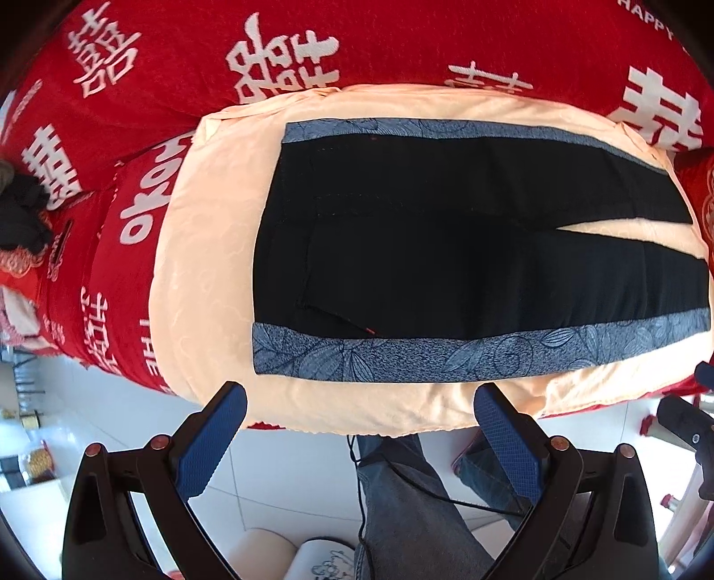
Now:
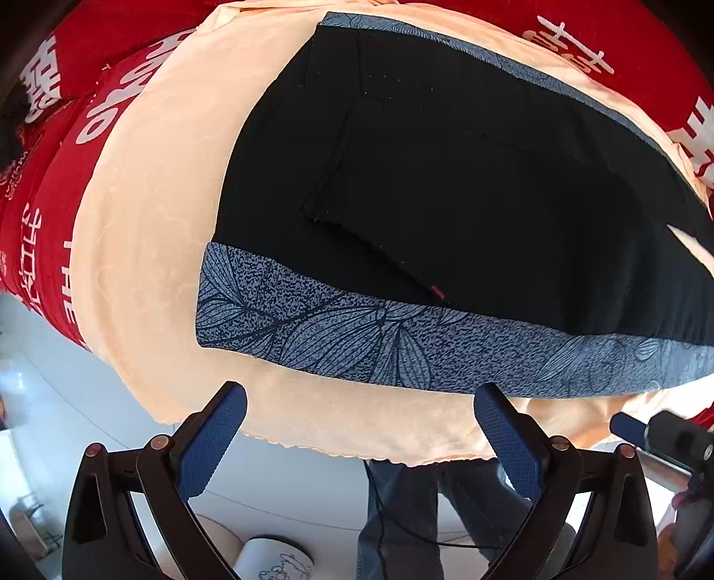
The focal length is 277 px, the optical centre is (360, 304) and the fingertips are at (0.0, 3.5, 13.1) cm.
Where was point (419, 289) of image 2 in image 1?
[361, 330]
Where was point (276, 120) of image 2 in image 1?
[273, 245]
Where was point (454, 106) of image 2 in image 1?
[380, 198]
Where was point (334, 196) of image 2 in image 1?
[310, 291]
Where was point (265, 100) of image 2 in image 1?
[263, 228]
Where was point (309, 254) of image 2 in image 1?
[303, 323]
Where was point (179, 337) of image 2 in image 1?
[244, 372]
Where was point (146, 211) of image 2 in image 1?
[208, 302]
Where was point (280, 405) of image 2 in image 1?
[306, 402]
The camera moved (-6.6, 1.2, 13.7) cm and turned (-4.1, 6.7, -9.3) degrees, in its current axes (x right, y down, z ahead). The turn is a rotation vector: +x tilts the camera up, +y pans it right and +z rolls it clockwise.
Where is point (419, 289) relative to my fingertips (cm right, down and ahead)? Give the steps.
Match in image 1: (361, 330)
Lens distortion: small
With the camera's turn undone = (361, 330) rotated by (4.1, -6.7, 9.3) degrees = (326, 307)
Disparity in x = 326 - 419 = -93 px
Pixels from centre = 326 - 360 = -34 px
Depth = (focal length * move right - pixels from centre * move ahead) / disparity = (277 * (-6.6) - (-34) * 13.7) / (-93) = (-1828.2 - (-465.8)) / (-93) = -1362.4 / (-93) = 14.6 cm
Right of the camera = (x - centre x) * depth / focal length = (419 - 360) * 14.6 / 277 = 3.1 cm
Down from the camera = (y - centre y) * depth / focal length = (289 - 304) * 14.6 / 277 = -0.8 cm
From the fingertips = (right, down, depth) - fingertips = (3.1, -0.8, 14.6) - (0.0, 3.5, 13.1) = (3.1, -4.3, 1.5) cm
Would closing now pinch that exact spot? no
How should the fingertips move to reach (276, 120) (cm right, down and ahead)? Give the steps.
Match in image 1: (273, 245)
Lens distortion: too large to triangulate
Estimated depth: about 14.7 cm
Right of the camera: about -5.6 cm
Down from the camera: about -12.2 cm
From the fingertips = (right, down, depth) - fingertips = (-5.6, -12.2, 14.7) - (0.0, 3.5, 13.1) = (-5.6, -15.7, 1.6) cm
Would closing now pinch that exact spot? no
